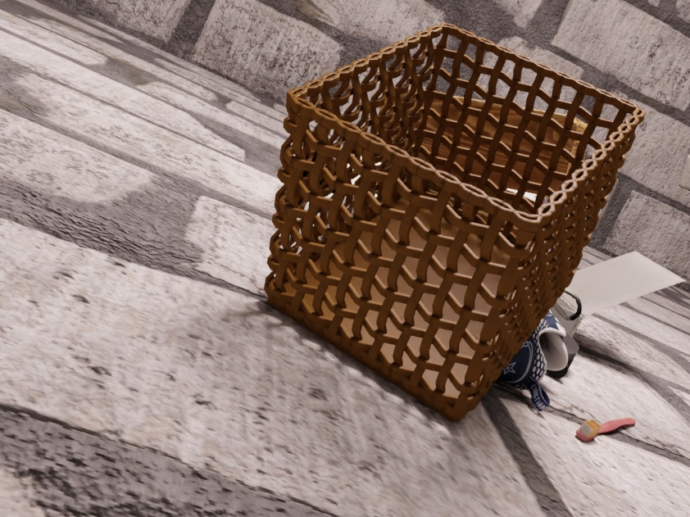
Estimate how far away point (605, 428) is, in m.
0.800
